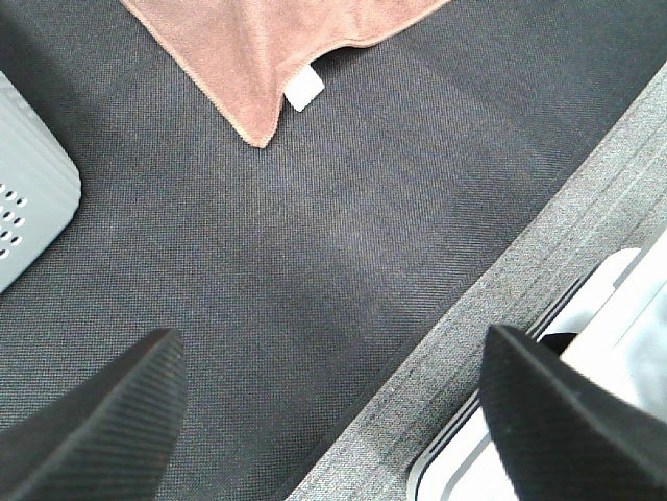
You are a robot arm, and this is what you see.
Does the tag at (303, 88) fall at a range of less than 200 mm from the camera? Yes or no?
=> No
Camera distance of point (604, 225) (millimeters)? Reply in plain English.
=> From the viewpoint of this photo, point (604, 225) is 347 mm away.
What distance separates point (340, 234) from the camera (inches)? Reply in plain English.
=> From where the picture was taken, point (340, 234) is about 14 in away.
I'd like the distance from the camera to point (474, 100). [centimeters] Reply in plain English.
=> The z-distance from the camera to point (474, 100) is 38 cm.
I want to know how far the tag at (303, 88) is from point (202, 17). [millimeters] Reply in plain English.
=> From the tag at (303, 88) to point (202, 17) it is 112 mm.
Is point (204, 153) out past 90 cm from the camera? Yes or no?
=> No
